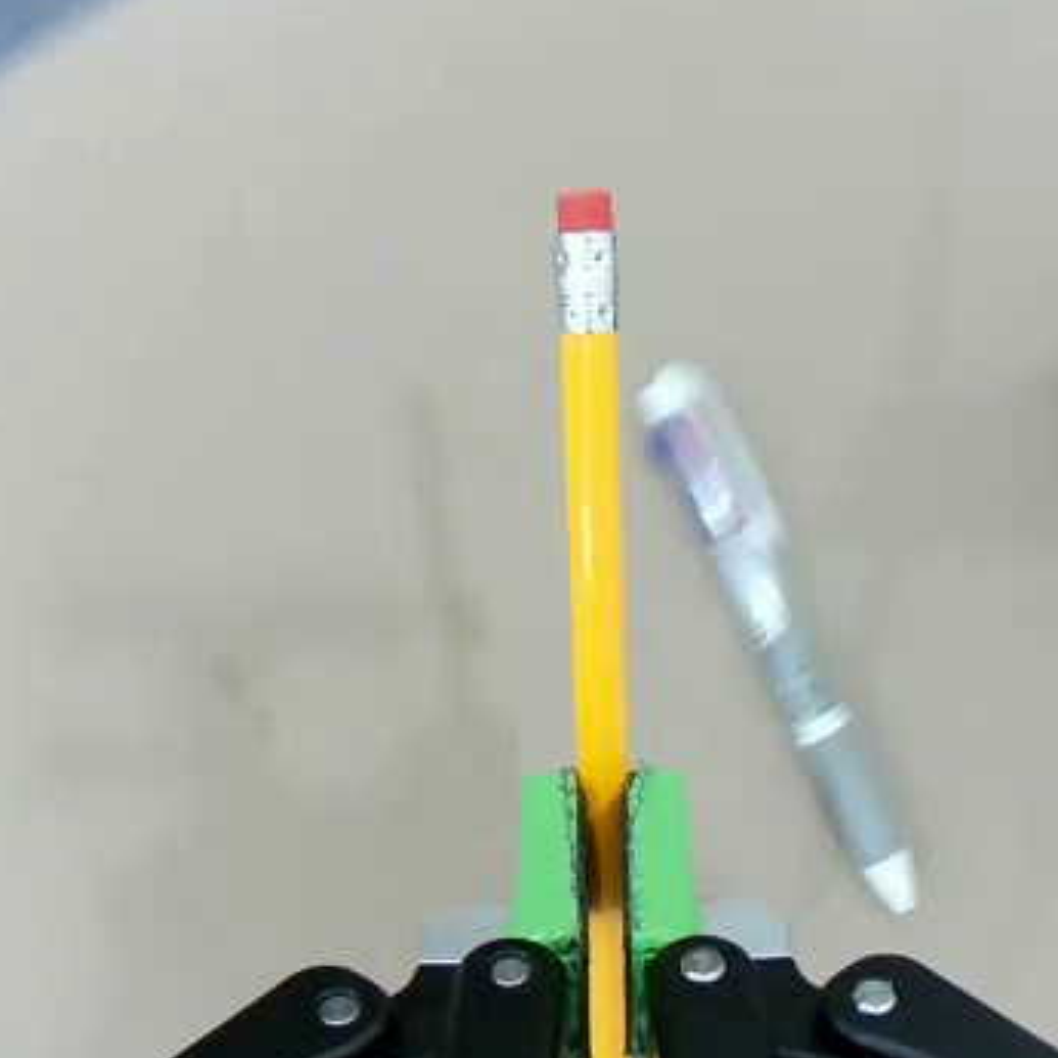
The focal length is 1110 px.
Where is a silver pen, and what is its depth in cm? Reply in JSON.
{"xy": [697, 446], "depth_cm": 25.8}
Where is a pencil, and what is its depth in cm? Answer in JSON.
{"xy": [602, 752], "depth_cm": 14.1}
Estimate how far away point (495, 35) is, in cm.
26.3
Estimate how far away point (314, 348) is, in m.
0.258
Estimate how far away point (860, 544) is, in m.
0.266
